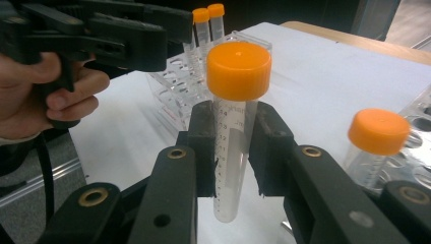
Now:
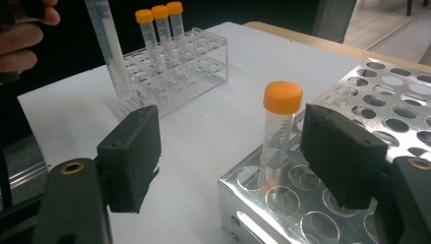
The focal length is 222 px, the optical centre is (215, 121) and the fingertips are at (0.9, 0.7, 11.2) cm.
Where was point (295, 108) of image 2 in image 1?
[395, 148]
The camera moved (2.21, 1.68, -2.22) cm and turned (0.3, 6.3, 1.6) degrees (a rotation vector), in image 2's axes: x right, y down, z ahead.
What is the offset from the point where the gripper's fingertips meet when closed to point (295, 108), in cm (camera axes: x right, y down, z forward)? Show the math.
In image 1: (395, 148)
Lens distortion: small
Corrected for the turn = (395, 148) rotated by (-0.3, -6.3, -1.6) degrees = (358, 143)
Parallax in x = 358 - 295 = 63 px
Pixels from centre = 358 - 215 = 143 px
Depth = (focal length * move right - pixels from centre * move ahead) / parallax = (222 * 2.21 - 143 * (-2.22)) / 63 = (490.62 - (-317.46)) / 63 = 808.08 / 63 = 12.8 cm
Right of the camera = (x - centre x) * depth / focal length = (295 - 215) * 12.8 / 222 = 4.6 cm
Down from the camera = (y - centre y) * depth / focal length = (108 - 121) * 12.8 / 222 = -0.7 cm
From the fingertips = (right, down, depth) - fingertips = (4.6, -0.7, 12.8) - (0.9, 0.7, 11.2) = (3.7, -1.4, 1.6) cm
Between the fingers? no
